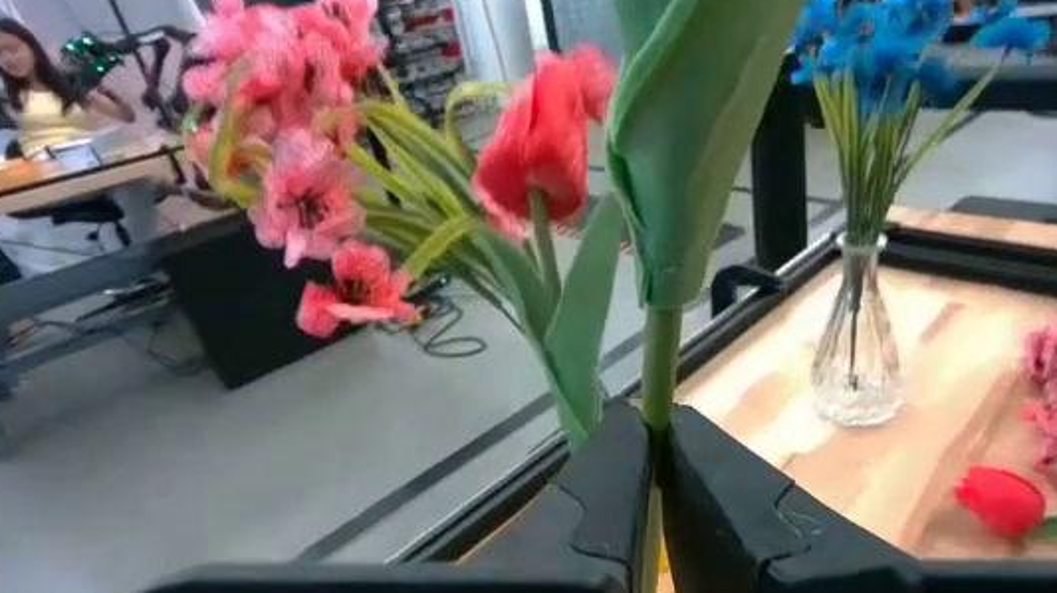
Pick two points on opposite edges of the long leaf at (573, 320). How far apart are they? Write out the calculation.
True size ≈ 1.5 cm
Edges: (554, 318), (603, 324)
Size in pixels = √((603 - 554)² + (324 - 318)²) = 49 px
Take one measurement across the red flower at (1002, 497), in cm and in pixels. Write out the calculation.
True size ≈ 3.3 cm
Edges: (983, 520), (1020, 478)
Size in pixels = √((1020 - 983)² + (520 - 478)²) = 56 px
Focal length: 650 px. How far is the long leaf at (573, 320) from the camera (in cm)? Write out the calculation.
Depth = focal length · true size / size in pixels = 650 · 1.5 / 49 = 19.9 cm
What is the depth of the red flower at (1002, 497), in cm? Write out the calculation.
Depth = focal length · true size / size in pixels = 650 · 3.3 / 56 = 38.3 cm
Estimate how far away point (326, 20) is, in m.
0.20
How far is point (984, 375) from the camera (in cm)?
52.5
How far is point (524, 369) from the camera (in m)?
2.25
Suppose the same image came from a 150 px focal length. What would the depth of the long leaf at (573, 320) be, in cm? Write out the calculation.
Depth = focal length · true size / size in pixels = 150 · 1.5 / 49 = 4.6 cm
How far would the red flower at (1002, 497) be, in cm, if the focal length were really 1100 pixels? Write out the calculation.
Depth = focal length · true size / size in pixels = 1100 · 3.3 / 56 = 64.8 cm
